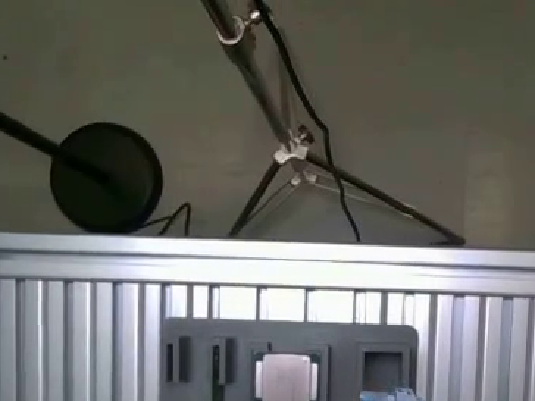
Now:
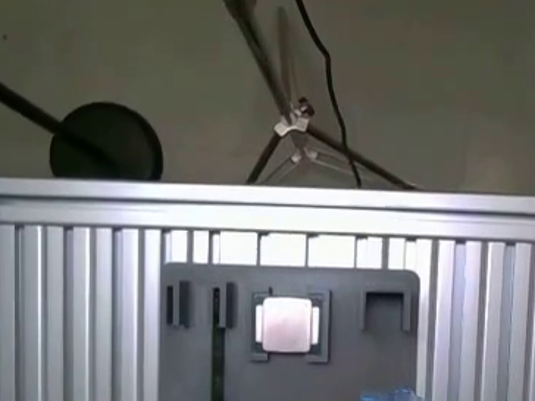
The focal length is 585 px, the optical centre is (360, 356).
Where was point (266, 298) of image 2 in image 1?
[266, 354]
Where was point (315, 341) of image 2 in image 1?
[314, 397]
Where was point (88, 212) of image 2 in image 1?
[88, 266]
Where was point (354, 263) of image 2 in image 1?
[353, 318]
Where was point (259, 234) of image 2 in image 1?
[258, 288]
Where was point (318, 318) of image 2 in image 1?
[317, 374]
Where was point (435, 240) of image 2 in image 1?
[433, 294]
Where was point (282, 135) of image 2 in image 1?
[282, 163]
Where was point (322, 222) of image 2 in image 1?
[320, 276]
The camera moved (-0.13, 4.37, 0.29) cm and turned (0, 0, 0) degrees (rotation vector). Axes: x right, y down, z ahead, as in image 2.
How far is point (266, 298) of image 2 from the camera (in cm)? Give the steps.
Same point in image 1: (266, 354)
Lens distortion: small
Without the rotation = (266, 354) rotated by (0, 0, 0) degrees = (266, 354)
Parallax in y = 354 - 298 = 56 px
Pixels from centre = 354 - 356 = -2 px
Depth = (focal length · move down - pixels from centre · move ahead) / parallax = (585 · 4.37 - (-2) · 0.29) / 56 = (2556.45 - (-0.58)) / 56 = 2557.03 / 56 = 45.7 cm
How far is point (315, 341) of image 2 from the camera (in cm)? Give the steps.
Same point in image 1: (314, 397)
Lens distortion: small
Without the rotation = (314, 397) rotated by (0, 0, 0) degrees = (314, 397)
Parallax in y = 397 - 341 = 56 px
Pixels from centre = 397 - 356 = 41 px
Depth = (focal length · move down - pixels from centre · move ahead) / parallax = (585 · 4.37 - 41 · 0.29) / 56 = (2556.45 - 11.89) / 56 = 2544.56 / 56 = 45.4 cm
